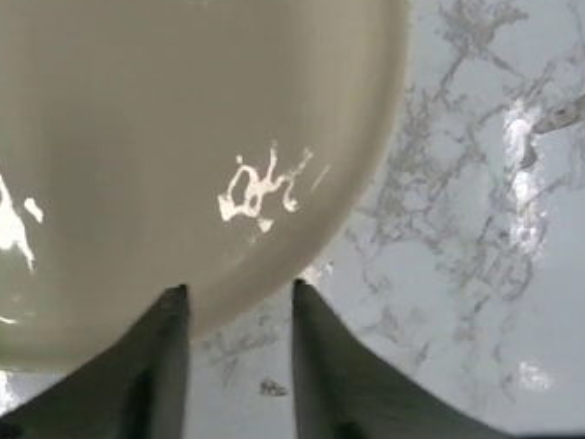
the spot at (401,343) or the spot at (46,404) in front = spot at (46,404)
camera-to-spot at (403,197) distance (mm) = 248
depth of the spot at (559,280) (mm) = 273
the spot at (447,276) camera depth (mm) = 257
